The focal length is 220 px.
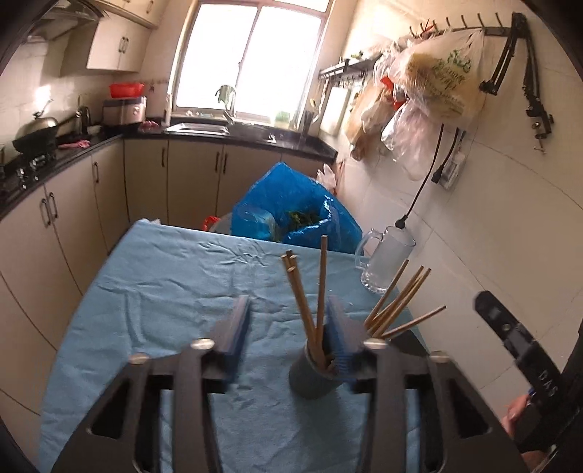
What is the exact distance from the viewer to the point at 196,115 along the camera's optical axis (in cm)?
156.6

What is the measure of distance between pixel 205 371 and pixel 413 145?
746mm

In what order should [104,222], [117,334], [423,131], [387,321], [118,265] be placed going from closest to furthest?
[387,321] < [117,334] < [118,265] < [423,131] < [104,222]

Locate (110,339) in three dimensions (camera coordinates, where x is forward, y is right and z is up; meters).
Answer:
(0.245, -0.282, -0.152)

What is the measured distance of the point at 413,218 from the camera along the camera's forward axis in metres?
0.66

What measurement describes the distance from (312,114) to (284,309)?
164.7 cm

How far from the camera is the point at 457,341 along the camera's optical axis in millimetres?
412

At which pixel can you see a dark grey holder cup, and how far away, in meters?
(314,372), 0.233 meters

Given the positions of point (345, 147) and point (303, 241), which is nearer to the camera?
point (303, 241)

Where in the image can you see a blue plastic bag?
(292, 215)

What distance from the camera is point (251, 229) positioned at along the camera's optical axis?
0.74 meters

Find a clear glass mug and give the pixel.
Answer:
(384, 260)

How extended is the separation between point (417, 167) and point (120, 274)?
0.82 m

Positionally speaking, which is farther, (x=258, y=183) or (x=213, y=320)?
(x=258, y=183)

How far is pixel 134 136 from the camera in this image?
1076mm

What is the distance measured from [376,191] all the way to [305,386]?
32.73 inches

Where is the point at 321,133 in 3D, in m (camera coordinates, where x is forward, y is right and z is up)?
(1.643, 0.260, 0.888)

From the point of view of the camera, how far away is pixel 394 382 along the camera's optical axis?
5.6 cm

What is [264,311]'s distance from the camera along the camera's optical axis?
39.3cm

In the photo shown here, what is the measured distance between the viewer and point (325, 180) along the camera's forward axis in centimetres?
119.6
